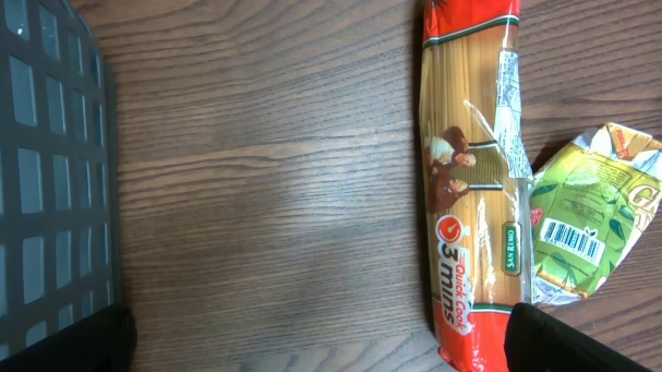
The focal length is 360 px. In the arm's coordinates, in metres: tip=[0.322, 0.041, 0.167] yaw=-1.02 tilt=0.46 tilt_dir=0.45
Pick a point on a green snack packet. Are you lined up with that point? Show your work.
Green snack packet: pixel (594, 195)
Where the gripper would land: (301, 242)
Error right in the image ≈ 0.195 m
Error up in the image ≈ 0.037 m
Image right, in the arm's axes = (cos(yaw), sin(yaw)) = (cos(-1.02), sin(-1.02)) = (0.523, -0.852)
Image up, in the arm's axes = (-sin(yaw), cos(yaw)) = (0.852, 0.523)
Move = error right × image right + error up × image up = 0.195 × (0.523, -0.852) + 0.037 × (0.852, 0.523) = (0.134, -0.147) m
Goal = tip + move = (0.322, 0.041) + (0.134, -0.147) = (0.456, -0.106) m
Distance to move = √(0.134² + (-0.147)²) = 0.199 m
Lined up (within 0.02 m)? 0.199 ≥ 0.02, so no
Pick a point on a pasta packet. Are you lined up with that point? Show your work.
Pasta packet: pixel (477, 165)
Where the gripper would land: (301, 242)
Error right in the image ≈ 0.110 m
Error up in the image ≈ 0.055 m
Image right, in the arm's axes = (cos(yaw), sin(yaw)) = (cos(-1.02), sin(-1.02)) = (0.523, -0.852)
Image up, in the arm's axes = (-sin(yaw), cos(yaw)) = (0.852, 0.523)
Move = error right × image right + error up × image up = 0.110 × (0.523, -0.852) + 0.055 × (0.852, 0.523) = (0.104, -0.065) m
Goal = tip + move = (0.322, 0.041) + (0.104, -0.065) = (0.426, -0.024) m
Distance to move = √(0.104² + (-0.065)²) = 0.123 m
Lined up (within 0.02 m)? 0.123 ≥ 0.02, so no
